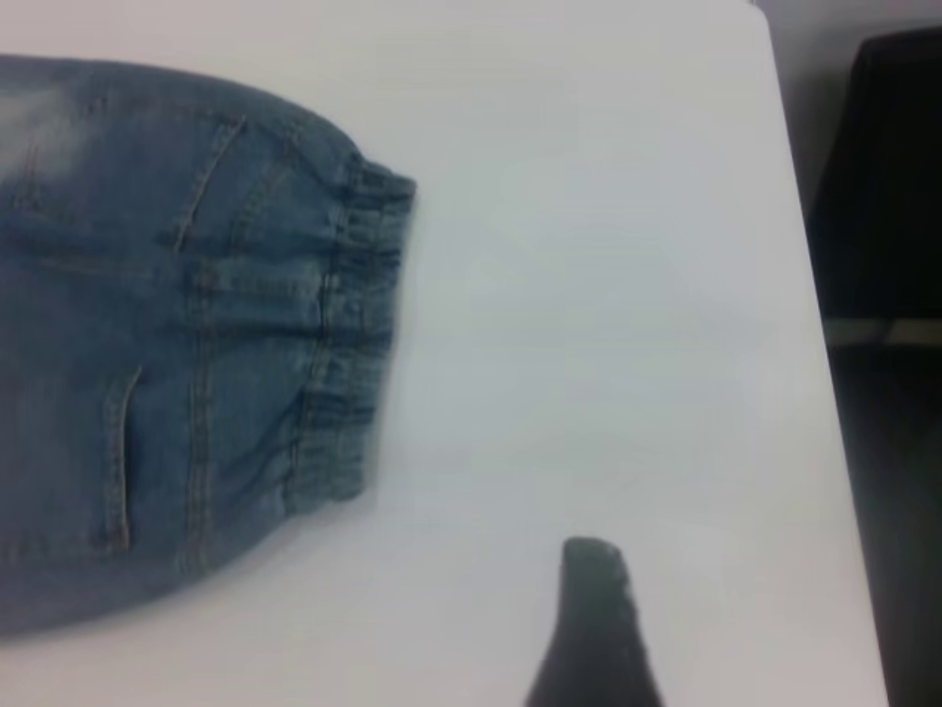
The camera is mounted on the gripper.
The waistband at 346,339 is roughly 4.2 cm across.
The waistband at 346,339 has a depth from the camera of 52.6 cm.
